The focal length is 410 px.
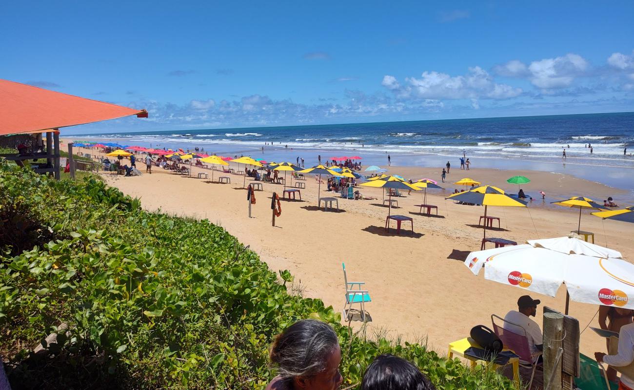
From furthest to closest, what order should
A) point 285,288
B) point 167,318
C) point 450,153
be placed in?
1. point 450,153
2. point 285,288
3. point 167,318

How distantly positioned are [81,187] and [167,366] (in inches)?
178

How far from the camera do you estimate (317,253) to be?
11.2 metres

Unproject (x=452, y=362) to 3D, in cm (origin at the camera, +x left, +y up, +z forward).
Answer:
(-98, -122, 297)

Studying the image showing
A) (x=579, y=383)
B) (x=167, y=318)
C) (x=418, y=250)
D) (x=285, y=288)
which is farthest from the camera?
(x=418, y=250)

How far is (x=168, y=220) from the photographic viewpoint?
5633 millimetres

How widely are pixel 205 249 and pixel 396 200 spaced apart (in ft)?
61.5

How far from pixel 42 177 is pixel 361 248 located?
8.68m

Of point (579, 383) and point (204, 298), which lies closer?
point (204, 298)

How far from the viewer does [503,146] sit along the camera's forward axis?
57.4 m

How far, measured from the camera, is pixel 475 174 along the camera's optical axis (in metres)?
32.5

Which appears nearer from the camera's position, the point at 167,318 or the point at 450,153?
the point at 167,318

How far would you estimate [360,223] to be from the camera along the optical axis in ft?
52.7

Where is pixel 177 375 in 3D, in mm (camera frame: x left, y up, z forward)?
(833, -1081, 2445)

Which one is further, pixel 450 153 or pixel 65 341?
pixel 450 153

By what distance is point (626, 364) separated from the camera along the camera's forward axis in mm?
4086

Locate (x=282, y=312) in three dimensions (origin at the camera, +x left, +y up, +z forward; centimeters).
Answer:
(26, -89, 311)

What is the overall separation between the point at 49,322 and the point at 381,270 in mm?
8344

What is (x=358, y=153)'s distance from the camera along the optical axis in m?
57.3

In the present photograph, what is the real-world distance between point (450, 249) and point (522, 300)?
766 cm

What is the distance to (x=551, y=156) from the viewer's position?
4369 centimetres

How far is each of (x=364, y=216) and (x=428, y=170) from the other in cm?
1986

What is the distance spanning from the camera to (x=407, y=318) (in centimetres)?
753
